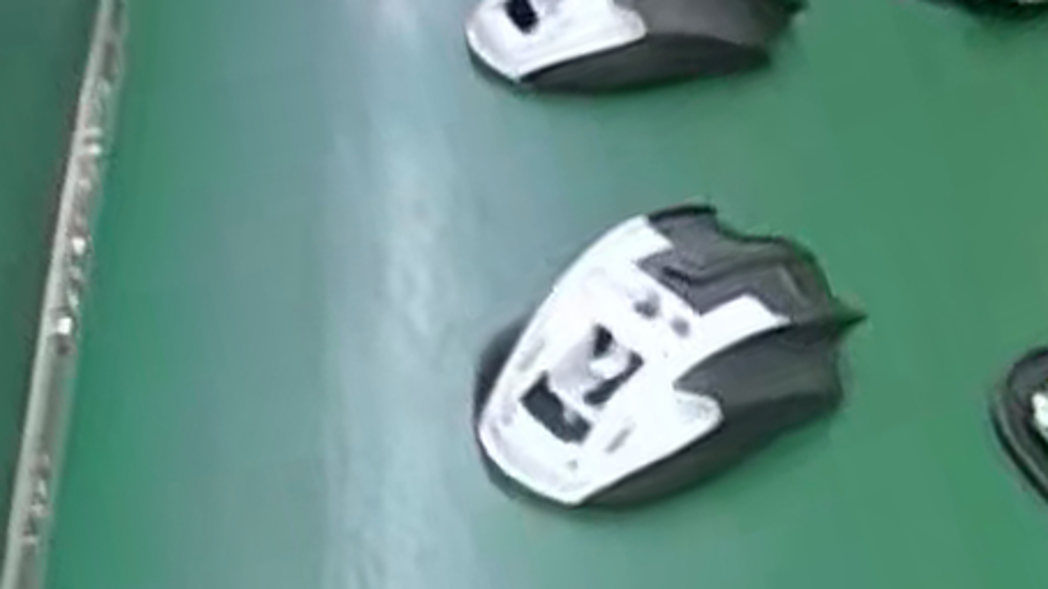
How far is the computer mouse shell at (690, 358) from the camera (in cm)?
48.8
